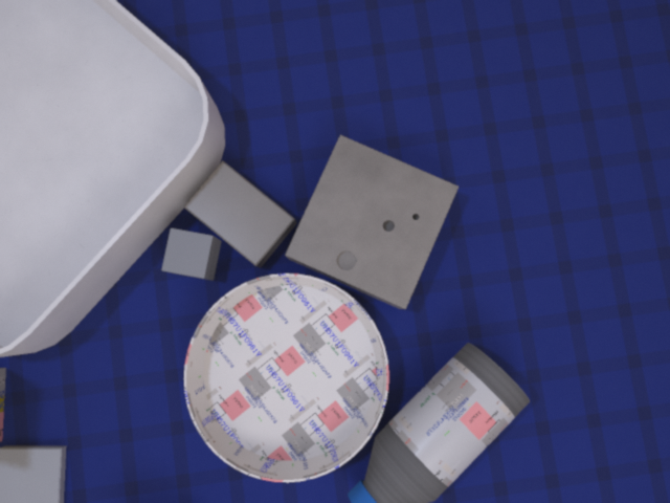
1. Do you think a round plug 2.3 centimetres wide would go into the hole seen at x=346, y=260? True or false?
false
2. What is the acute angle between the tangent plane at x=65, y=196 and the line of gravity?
90°
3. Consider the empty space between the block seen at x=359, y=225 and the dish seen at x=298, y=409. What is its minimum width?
0.5 centimetres
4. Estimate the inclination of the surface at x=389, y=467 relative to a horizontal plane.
41°
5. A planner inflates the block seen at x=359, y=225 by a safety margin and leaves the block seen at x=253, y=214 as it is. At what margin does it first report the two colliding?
0.6 centimetres
